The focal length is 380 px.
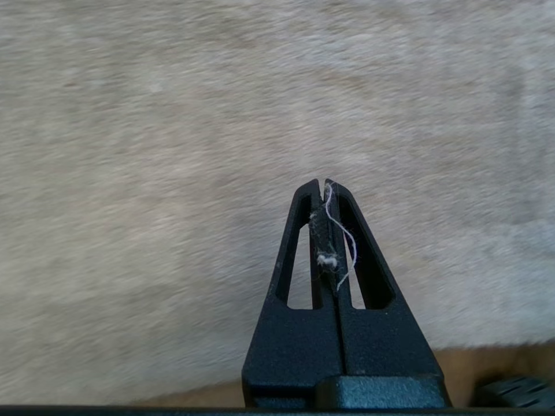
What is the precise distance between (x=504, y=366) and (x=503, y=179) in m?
0.258

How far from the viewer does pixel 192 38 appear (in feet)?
0.930

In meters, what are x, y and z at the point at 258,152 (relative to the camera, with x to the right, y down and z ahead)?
(-0.016, -0.047, 0.317)

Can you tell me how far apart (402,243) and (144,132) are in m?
0.258

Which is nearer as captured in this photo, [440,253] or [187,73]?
[187,73]

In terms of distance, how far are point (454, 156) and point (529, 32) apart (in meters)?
0.129

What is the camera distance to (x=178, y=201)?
0.316 m

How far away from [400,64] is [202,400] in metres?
0.375

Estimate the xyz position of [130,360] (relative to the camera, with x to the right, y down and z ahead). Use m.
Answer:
(-0.136, 0.141, 0.349)

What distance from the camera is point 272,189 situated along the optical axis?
32.8 cm

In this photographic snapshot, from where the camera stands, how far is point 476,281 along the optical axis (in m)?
0.395

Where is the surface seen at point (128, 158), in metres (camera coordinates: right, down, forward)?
(-0.117, -0.039, 0.300)

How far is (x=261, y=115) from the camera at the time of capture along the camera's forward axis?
309mm

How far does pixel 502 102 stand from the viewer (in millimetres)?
352

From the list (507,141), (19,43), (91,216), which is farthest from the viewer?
(507,141)

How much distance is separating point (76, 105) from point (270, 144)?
0.489 ft

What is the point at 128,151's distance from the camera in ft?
0.979

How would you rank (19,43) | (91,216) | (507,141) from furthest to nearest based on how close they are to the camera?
(507,141)
(91,216)
(19,43)

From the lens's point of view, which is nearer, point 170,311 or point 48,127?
point 48,127

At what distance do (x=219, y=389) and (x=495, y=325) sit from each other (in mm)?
303

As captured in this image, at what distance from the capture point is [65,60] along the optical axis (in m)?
0.275

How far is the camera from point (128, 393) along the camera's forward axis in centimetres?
35.9
